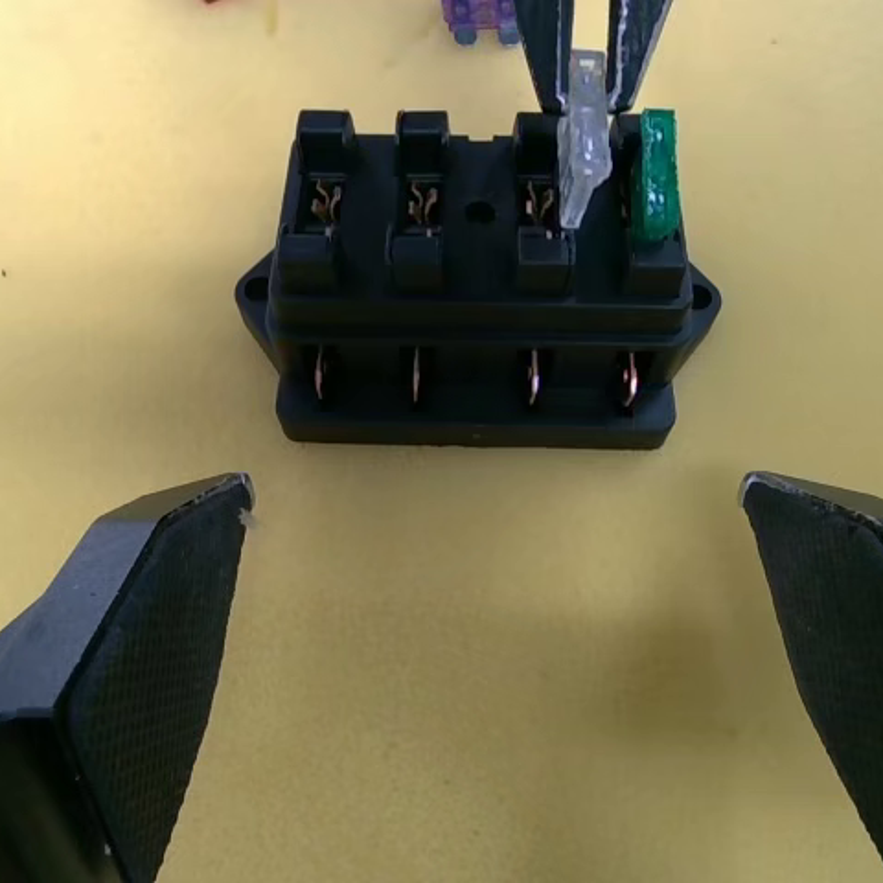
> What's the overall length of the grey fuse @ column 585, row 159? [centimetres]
It measures roughly 2.0 cm.
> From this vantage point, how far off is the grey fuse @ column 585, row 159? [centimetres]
Depth: 8.9 cm.
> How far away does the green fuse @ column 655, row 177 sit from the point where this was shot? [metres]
About 0.095 m from the camera.
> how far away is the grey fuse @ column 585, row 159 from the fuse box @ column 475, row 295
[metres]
approx 0.022 m
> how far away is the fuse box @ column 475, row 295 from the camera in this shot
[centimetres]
Looks like 10.0 cm.
